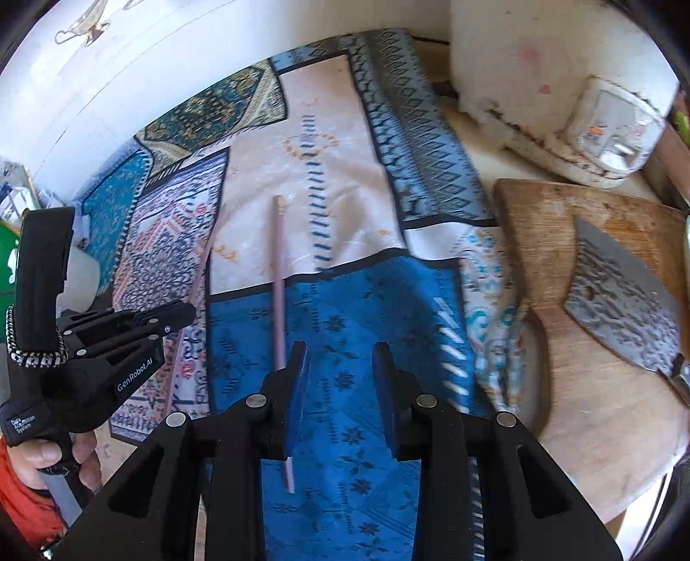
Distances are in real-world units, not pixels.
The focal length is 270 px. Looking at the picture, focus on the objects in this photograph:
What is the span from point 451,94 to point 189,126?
35.3cm

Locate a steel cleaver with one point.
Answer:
[620,302]

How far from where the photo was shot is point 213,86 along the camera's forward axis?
0.844 ft

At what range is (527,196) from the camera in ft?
0.528

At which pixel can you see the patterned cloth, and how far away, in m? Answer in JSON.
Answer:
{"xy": [345, 302], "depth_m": 0.182}

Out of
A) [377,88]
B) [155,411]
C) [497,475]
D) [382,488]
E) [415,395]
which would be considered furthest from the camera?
[377,88]

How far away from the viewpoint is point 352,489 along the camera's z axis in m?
0.137

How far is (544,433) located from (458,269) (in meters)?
0.131

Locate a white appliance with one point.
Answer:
[613,125]

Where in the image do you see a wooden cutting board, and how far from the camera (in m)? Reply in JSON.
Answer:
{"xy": [539, 224], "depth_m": 0.152}

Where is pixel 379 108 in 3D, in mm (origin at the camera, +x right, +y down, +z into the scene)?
(48, -202, 252)

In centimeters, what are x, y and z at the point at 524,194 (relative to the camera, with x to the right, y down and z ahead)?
(14.7, -7.1, 16.2)

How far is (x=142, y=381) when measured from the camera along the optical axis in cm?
10.8

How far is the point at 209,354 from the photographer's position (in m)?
0.190

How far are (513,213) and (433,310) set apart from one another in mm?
101

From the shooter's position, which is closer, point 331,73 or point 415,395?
point 415,395

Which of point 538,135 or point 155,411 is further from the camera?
point 155,411

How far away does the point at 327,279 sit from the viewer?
19.0cm

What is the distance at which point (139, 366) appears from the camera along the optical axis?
0.356 feet

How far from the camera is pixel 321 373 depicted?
168mm

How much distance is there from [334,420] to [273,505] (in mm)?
87
